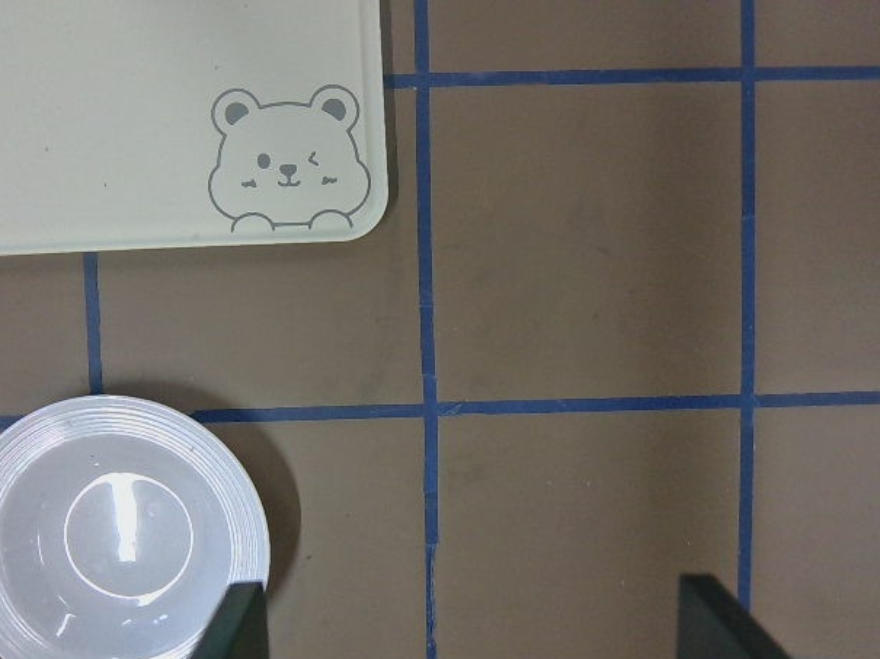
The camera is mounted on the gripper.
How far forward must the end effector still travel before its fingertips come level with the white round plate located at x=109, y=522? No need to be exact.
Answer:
Approximately 33 centimetres.
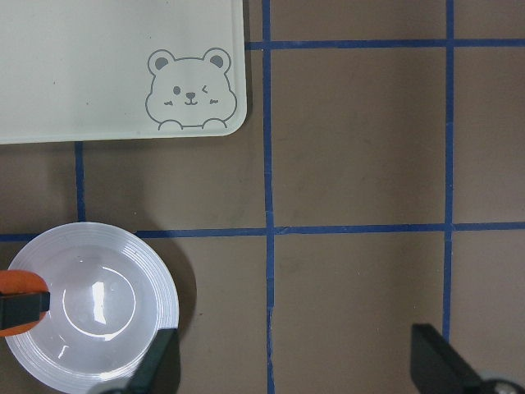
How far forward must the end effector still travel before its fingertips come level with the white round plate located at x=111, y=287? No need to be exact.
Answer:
Approximately 33 centimetres.
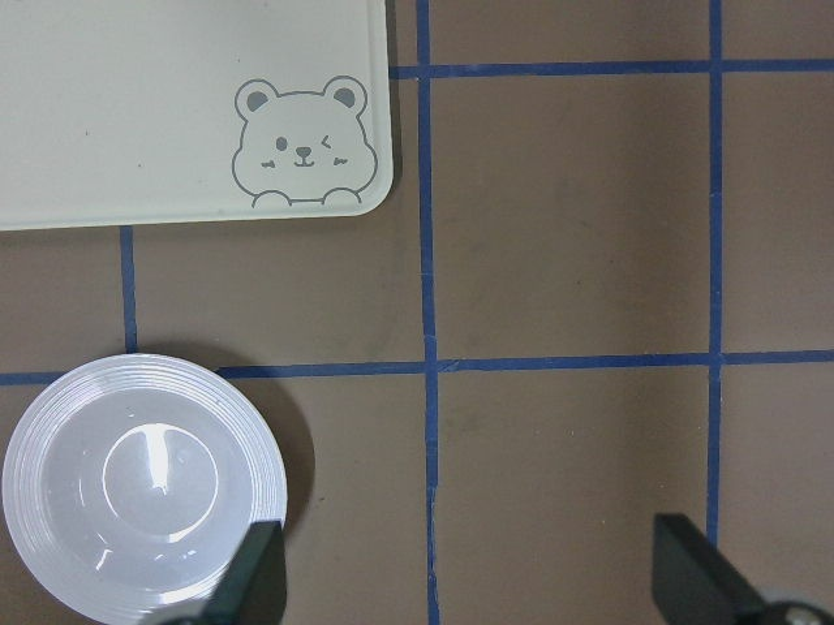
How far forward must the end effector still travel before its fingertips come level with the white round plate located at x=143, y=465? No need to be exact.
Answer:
Approximately 33 centimetres.
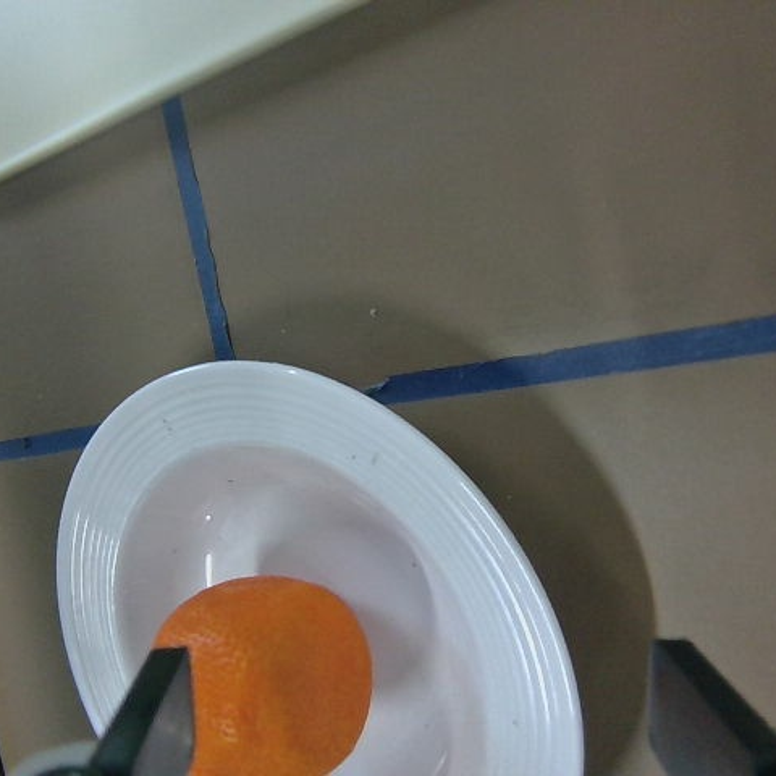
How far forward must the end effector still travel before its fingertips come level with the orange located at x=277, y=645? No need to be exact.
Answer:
Approximately 8 centimetres.
